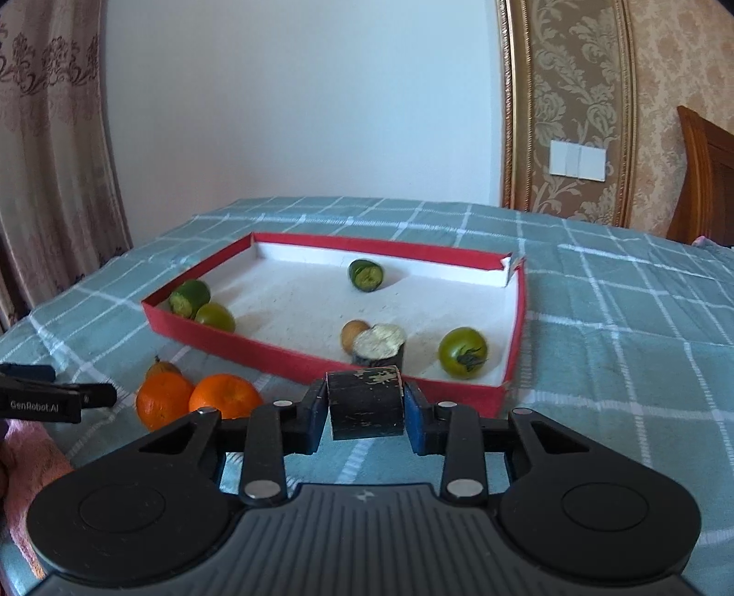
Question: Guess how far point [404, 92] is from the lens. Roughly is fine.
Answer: about 30 in

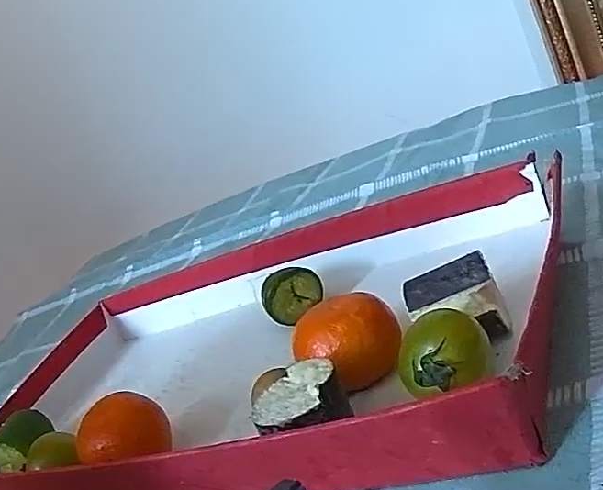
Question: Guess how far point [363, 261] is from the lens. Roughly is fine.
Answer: about 15 in

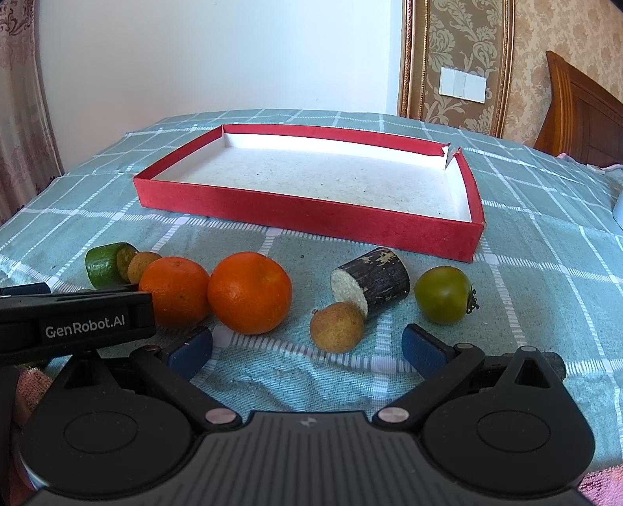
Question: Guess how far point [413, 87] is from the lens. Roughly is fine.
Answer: about 28 in

